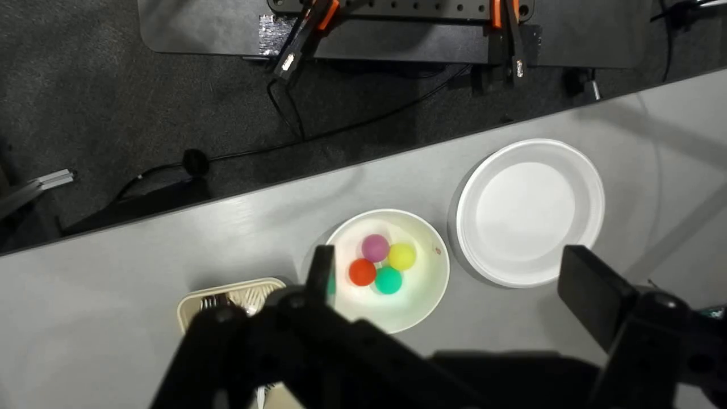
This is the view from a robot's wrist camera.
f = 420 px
1. Does the pink ball located at 375,248 have a width larger than 30 millimeters? Reply YES or NO.
YES
2. Depth estimate for the white plate, please. In millimeters, please.
630 millimeters
3. Depth reading at the red ball located at 362,271 in millimeters?
601 millimeters
4. Does the yellow ball located at 401,256 measure wider than 20 millimeters across? Reply YES or NO.
YES
5. Measure the width of the red ball located at 362,271 from the image. In millimeters, please.
41 millimeters
6. The green ball located at 388,280 — depth in millimeters?
603 millimeters
